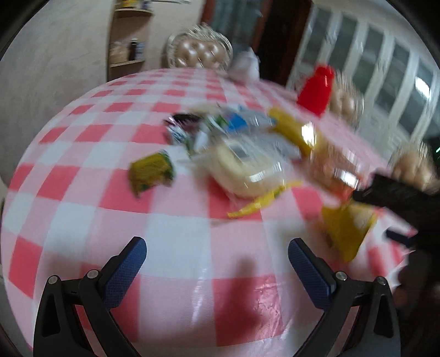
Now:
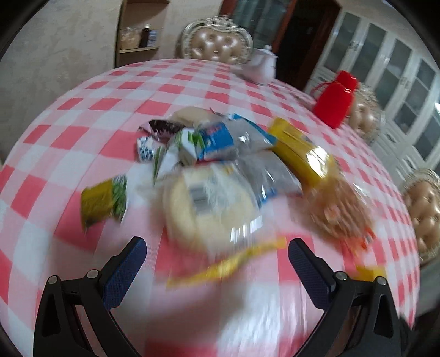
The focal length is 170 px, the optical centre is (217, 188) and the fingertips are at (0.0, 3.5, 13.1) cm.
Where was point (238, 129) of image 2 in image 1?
[247, 114]
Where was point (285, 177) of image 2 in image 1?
[288, 147]
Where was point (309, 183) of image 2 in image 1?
[305, 152]
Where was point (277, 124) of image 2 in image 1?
[273, 111]
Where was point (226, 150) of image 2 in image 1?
[241, 129]
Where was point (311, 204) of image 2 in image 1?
[311, 165]
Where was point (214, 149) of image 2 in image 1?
[233, 129]
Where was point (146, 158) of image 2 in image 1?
[179, 140]
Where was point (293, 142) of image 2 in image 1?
[289, 123]
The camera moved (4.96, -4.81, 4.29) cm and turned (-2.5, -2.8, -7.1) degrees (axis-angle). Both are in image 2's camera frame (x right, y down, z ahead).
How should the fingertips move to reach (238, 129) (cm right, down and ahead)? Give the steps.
Match in image 1: (247, 114)
Lens distortion: too large to triangulate
Depth ≈ 20.0 cm
Right of the camera ≈ 2.6 cm
Down from the camera ≈ -7.3 cm
From the fingertips = (right, down, depth) − fingertips = (2.6, -7.3, 20.0) − (0.0, 3.5, 13.1) = (2.6, -10.8, 6.9) cm
Between the fingers? no
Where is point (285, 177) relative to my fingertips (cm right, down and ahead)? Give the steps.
Match in image 1: (288, 147)
Lens distortion: too large to triangulate
Depth ≈ 19.1 cm
Right of the camera ≈ 8.2 cm
Down from the camera ≈ -1.3 cm
From the fingertips = (right, down, depth) − fingertips = (8.2, -1.3, 19.1) − (0.0, 3.5, 13.1) = (8.2, -4.8, 6.0) cm
Between the fingers? no
